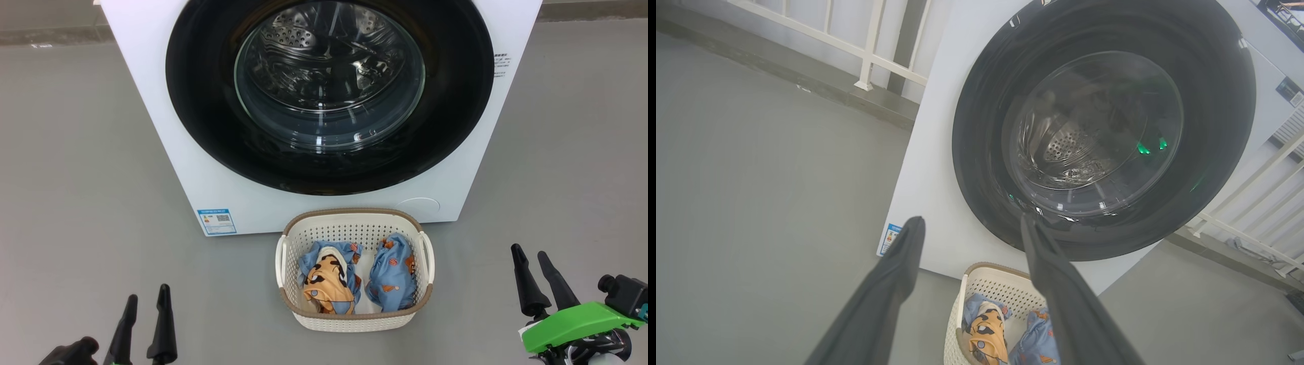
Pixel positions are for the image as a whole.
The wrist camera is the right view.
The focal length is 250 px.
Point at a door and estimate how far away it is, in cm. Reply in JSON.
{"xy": [980, 152], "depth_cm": 42.8}
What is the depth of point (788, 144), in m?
0.803
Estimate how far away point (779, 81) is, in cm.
111.1
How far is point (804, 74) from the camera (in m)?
1.110
